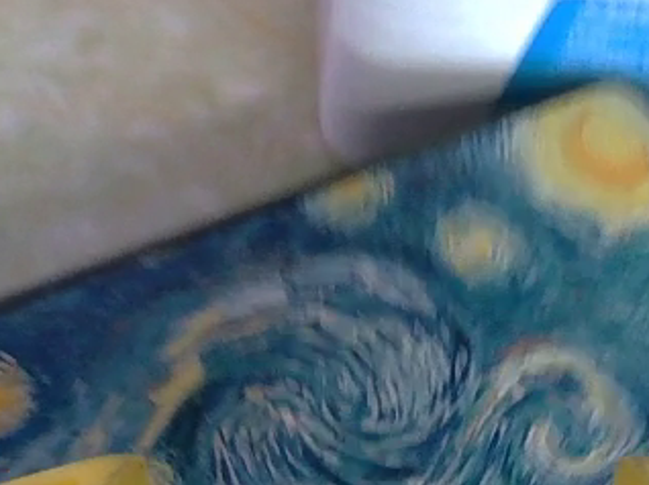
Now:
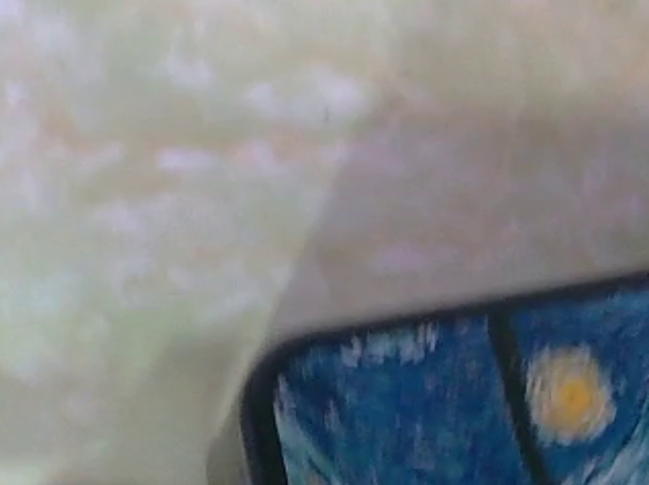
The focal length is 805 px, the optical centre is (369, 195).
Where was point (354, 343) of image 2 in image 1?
moved
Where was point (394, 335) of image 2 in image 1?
moved
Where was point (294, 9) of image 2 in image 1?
out of view
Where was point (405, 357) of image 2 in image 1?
moved
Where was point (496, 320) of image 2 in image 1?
moved
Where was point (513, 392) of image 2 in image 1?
moved
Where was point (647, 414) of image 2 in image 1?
moved
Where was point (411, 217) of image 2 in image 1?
out of view
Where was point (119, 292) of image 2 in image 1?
out of view
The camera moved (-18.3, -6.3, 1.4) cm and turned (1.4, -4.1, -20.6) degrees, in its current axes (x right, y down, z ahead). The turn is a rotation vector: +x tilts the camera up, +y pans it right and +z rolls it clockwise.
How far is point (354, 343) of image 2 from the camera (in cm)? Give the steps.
Same point in image 1: it moved, so can't triangulate
Estimated depth ~ 14.1 cm
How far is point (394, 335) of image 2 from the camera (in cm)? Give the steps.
Same point in image 1: it moved, so can't triangulate
Estimated depth ~ 14.3 cm
